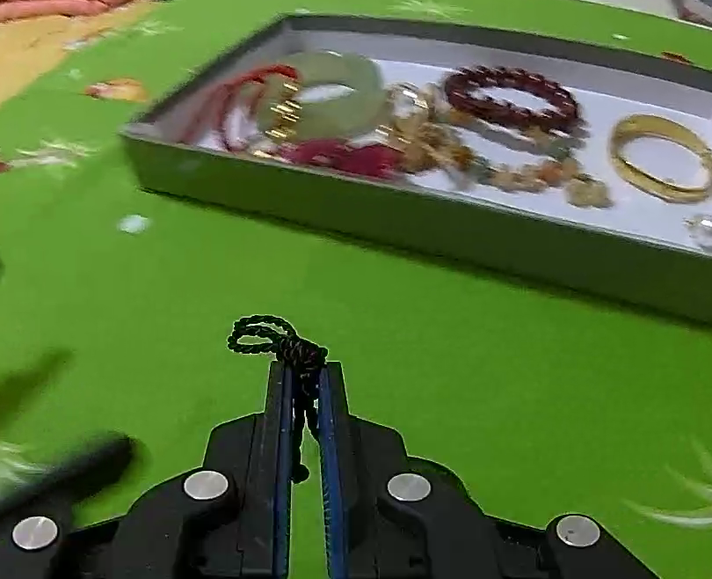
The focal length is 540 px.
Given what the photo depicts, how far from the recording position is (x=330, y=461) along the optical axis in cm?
8.7

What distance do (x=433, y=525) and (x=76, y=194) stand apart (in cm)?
26.1

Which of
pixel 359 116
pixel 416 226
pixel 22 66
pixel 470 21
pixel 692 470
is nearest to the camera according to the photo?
pixel 692 470

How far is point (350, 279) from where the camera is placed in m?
0.205

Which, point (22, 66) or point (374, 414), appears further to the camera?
point (22, 66)

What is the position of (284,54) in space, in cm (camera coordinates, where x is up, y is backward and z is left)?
(15.9, -34.1, 4.6)

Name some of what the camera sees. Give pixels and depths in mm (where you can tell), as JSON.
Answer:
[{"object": "dark red bead bracelet", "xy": [512, 98]}, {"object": "pearl", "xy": [707, 226], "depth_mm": 203}, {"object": "black-cord necklace", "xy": [274, 340]}, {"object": "jade bangle", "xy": [319, 75]}, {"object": "grey jewelry tray", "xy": [384, 217], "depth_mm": 202}, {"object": "red cord", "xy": [239, 103]}]

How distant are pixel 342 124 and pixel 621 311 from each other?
162 mm

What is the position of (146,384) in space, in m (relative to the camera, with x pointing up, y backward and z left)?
(-0.034, -0.177, 0.072)

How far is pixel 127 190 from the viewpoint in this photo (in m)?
0.258

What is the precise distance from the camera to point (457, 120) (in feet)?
0.869

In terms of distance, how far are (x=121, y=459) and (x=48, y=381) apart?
5.0cm

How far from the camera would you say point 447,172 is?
0.788 feet

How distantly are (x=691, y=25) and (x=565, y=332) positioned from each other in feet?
1.302

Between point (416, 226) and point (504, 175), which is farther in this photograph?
point (504, 175)

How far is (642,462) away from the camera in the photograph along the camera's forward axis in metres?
0.143

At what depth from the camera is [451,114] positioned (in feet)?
0.869

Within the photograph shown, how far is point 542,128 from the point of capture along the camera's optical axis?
241mm
